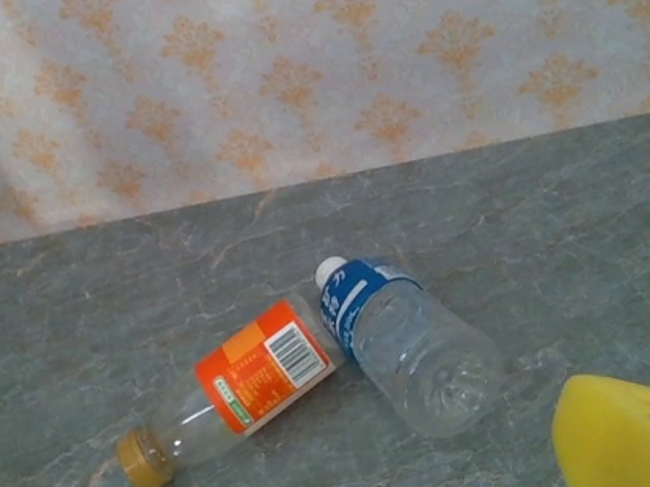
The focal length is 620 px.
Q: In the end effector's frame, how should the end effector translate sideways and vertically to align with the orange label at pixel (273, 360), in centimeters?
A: 1.7 cm to the right; 20.2 cm down
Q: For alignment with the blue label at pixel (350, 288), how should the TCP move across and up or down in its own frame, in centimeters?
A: 6.7 cm to the right; 16.8 cm down
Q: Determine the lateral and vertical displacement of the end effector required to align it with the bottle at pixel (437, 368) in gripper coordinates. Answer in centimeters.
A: 10.1 cm to the right; 16.2 cm down
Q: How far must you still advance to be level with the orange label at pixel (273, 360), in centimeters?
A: 22.7 cm
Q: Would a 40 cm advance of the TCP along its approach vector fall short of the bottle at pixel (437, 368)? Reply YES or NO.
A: NO
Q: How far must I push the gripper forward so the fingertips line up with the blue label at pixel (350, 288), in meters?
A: 0.257 m
